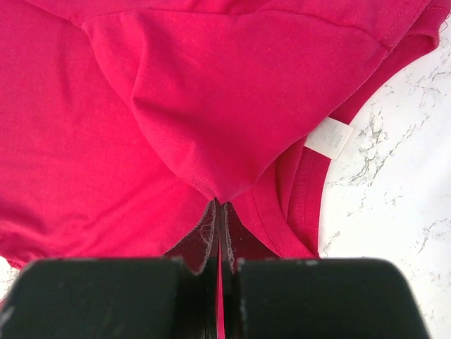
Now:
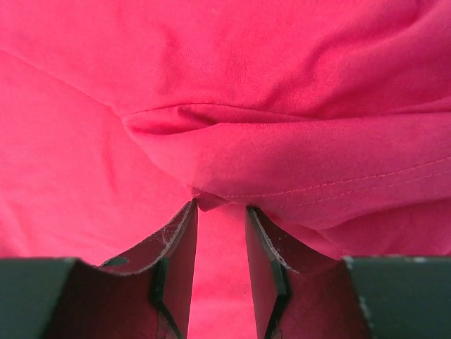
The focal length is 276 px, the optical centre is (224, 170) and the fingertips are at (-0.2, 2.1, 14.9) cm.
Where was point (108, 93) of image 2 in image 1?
[66, 6]
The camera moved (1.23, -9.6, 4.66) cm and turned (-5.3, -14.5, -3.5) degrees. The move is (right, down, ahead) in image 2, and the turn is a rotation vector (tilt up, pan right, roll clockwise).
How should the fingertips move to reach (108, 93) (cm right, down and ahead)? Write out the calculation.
Match in image 1: (66, 6)
Lens distortion: small
Corrected for the turn = (66, 6) rotated by (5.3, 14.5, 3.5) degrees = (152, -19)
Shift in y = -19 - 93 = -112 px
Pixels from centre = -19 - 170 = -189 px
Depth = (focal length * move down - pixels from centre * move ahead) / shift = (276 * (-9.6) - (-189) * 4.66) / (-112) = (-2649.6 - (-880.74)) / (-112) = -1768.86 / (-112) = 15.8 cm
Right of the camera = (x - centre x) * depth / focal length = (108 - 224) * 15.8 / 276 = -6.6 cm
Down from the camera = (y - centre y) * depth / focal length = (93 - 170) * 15.8 / 276 = -4.4 cm
Offset = (right, down, depth) - fingertips = (-6.6, -4.4, 15.8) - (-0.2, 2.1, 14.9) = (-6.4, -6.5, 0.9) cm
If I closed now, would that point be between the fingertips? no
